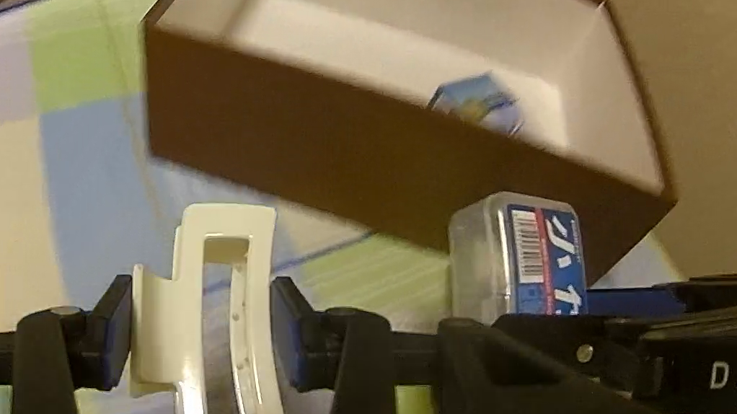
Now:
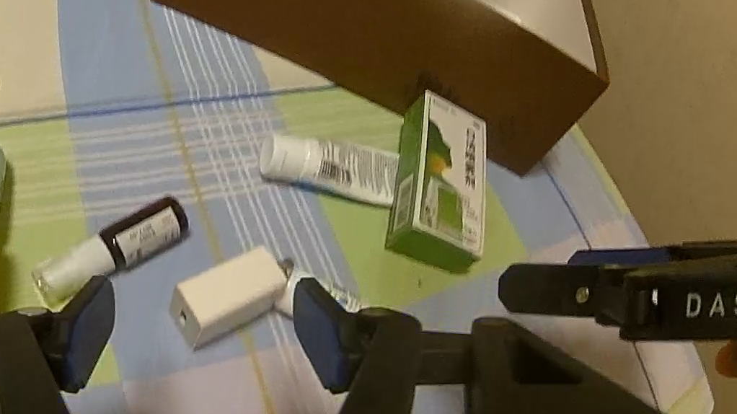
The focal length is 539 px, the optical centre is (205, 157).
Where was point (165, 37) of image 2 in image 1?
[170, 203]
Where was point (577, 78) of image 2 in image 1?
[643, 202]
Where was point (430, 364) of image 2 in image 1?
on the gripper
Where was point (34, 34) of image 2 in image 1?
[24, 221]
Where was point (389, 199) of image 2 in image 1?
hidden
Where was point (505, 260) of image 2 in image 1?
hidden
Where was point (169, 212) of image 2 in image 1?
out of view
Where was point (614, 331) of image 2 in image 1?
out of view
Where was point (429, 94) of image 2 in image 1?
[479, 241]
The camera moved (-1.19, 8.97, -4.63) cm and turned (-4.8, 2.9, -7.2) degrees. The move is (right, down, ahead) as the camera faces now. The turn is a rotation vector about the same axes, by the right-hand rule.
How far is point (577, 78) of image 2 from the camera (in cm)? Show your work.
In image 1: (643, 202)
Lens distortion: too large to triangulate
Depth ≈ 29.6 cm
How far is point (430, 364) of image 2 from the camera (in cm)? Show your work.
In image 1: it moves with the camera, so can't triangulate
Depth ≈ 8.8 cm
